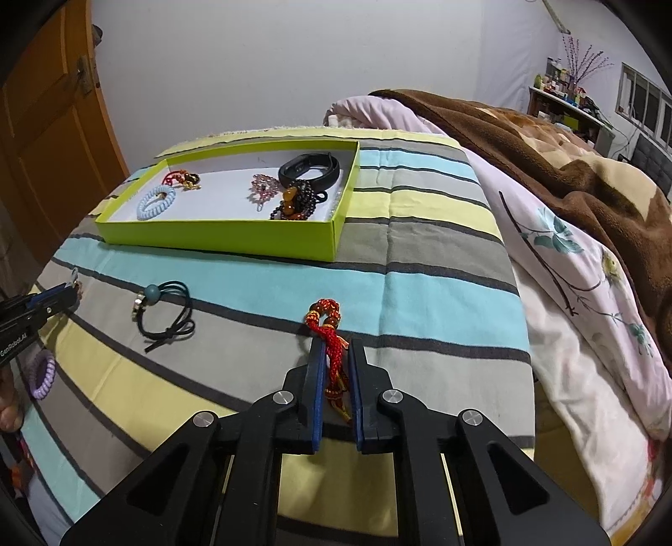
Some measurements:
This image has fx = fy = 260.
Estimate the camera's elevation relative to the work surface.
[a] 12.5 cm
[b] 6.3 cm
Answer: a
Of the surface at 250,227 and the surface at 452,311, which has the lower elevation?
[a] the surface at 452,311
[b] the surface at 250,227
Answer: a
